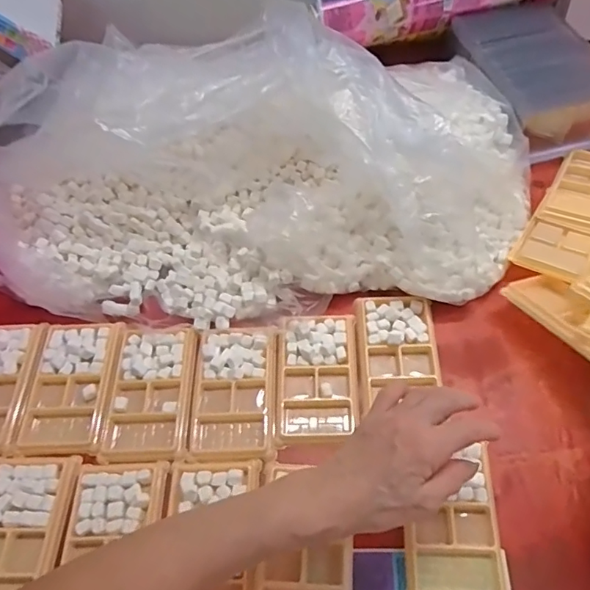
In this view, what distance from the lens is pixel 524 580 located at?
389 millimetres

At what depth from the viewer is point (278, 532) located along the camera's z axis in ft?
1.03

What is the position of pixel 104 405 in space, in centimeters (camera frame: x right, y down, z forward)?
(-18.3, 10.7, 49.0)

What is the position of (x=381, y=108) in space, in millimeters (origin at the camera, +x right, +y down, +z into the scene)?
(82, -176, 475)

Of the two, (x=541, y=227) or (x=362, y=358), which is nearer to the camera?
(x=362, y=358)

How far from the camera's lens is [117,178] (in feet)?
2.02

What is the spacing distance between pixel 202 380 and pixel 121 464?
0.10m

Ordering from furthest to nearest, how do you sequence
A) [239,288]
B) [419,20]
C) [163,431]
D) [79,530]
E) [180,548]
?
[419,20]
[239,288]
[163,431]
[79,530]
[180,548]

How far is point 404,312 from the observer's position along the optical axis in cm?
52.1

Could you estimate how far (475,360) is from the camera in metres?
0.50

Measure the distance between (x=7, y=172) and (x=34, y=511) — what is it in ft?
1.13

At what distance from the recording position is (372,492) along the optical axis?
0.32 m

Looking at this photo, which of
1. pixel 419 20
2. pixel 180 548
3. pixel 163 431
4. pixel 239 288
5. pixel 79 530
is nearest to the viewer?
pixel 180 548

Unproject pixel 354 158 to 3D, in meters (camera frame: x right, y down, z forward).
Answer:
(0.057, -0.129, 0.476)

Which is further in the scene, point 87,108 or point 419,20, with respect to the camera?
point 419,20

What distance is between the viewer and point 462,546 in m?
0.40

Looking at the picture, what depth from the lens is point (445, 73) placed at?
2.153 ft

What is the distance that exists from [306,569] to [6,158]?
1.639 feet

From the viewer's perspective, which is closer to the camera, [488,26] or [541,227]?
[541,227]

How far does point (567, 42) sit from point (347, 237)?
425 millimetres

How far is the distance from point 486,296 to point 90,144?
47.2cm

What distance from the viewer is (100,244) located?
578 millimetres

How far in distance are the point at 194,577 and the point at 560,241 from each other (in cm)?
48.7
